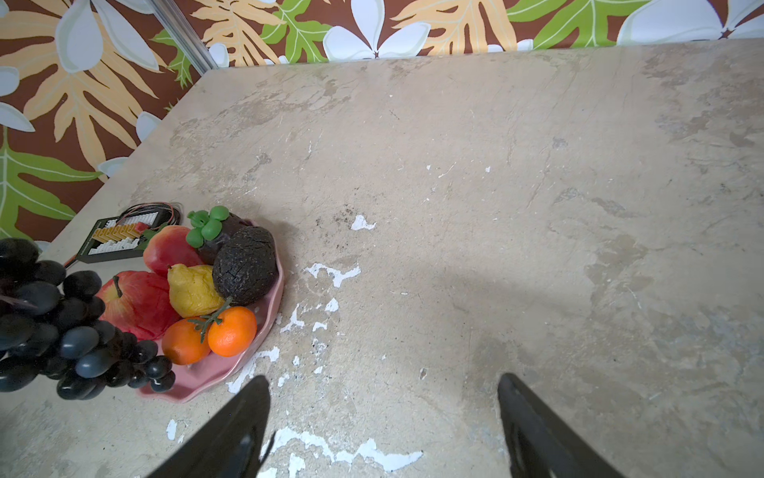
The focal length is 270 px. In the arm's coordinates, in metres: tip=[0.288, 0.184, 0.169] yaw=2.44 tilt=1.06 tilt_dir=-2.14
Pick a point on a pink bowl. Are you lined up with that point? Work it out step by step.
Pink bowl: at (266, 323)
Going straight down, the gripper lands at: (426, 413)
Gap right in the image ≈ -0.150 m
Gap up in the image ≈ 0.071 m
Image right, in the arm's axes = (cos(yaw), sin(yaw)) = (cos(2.44), sin(2.44)) = (-0.764, 0.645)
Image up, in the arm's axes = (-sin(yaw), cos(yaw)) = (-0.645, -0.764)
Move = gap right * image right + gap up * image up = -0.150 * (-0.764, 0.645) + 0.071 * (-0.645, -0.764) = (0.069, -0.151) m
Target = tip + move = (0.288, 0.184) + (0.069, -0.151) = (0.357, 0.033) m
Distance to move = sqrt(0.069^2 + (-0.151)^2) = 0.166 m
Lined up (within 0.02 m)? 0.166 >= 0.02, so no
